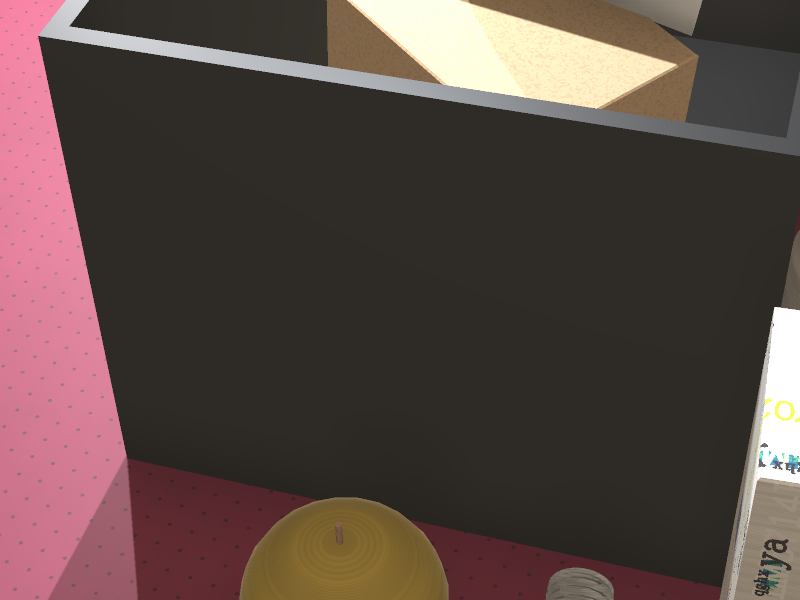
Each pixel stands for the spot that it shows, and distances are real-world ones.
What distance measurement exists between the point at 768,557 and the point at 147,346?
282mm

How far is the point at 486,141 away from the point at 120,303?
183 millimetres

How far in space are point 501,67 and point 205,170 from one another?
13.4 cm

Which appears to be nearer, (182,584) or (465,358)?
(465,358)

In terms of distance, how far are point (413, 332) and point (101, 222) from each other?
12.4cm

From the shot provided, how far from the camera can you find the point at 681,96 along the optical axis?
0.66 m

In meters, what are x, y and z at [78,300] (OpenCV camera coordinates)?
(-0.154, 0.000, 0.783)

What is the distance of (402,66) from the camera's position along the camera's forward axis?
0.66 meters

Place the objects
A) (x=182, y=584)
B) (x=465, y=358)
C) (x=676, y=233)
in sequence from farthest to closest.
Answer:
1. (x=182, y=584)
2. (x=465, y=358)
3. (x=676, y=233)

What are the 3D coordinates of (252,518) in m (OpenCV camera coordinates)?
(-0.062, 0.092, 0.685)

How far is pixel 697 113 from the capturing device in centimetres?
87.3

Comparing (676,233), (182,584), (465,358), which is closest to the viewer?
(676,233)

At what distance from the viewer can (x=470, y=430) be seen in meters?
0.63

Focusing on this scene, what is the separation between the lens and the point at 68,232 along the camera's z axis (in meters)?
0.82

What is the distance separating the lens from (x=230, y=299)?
0.62 m

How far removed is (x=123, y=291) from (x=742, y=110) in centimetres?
38.9

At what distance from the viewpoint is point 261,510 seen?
2.256 feet

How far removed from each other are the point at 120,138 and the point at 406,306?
0.12 meters

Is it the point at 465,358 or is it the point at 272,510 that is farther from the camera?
the point at 272,510

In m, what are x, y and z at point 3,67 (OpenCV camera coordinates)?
(-0.224, -0.131, 0.924)

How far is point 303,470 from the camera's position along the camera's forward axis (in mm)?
680

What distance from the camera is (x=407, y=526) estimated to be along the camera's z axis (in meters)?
0.60

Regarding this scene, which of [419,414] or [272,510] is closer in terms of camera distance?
[419,414]
